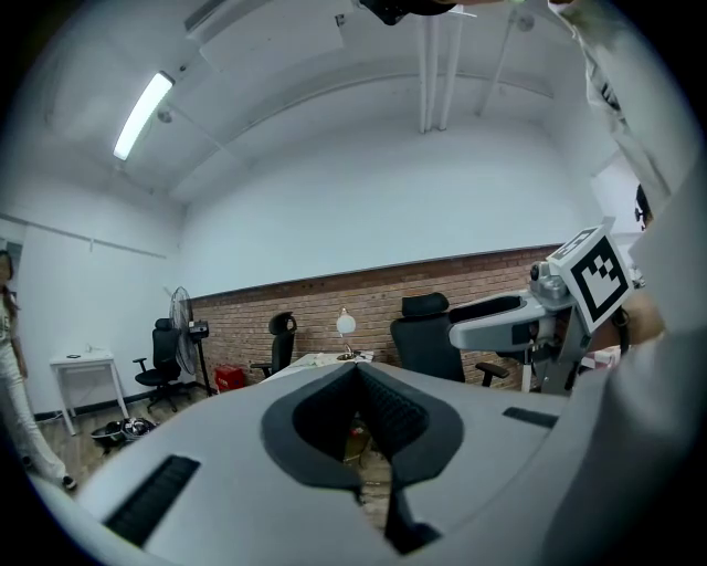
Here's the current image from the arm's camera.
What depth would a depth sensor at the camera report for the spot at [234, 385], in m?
1.44m.
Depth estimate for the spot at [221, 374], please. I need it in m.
1.42m, roughly.
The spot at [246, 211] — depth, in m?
Estimated at 1.62m.
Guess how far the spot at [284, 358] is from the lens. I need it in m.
Looks like 1.14m.
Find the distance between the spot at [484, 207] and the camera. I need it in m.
About 1.14m.
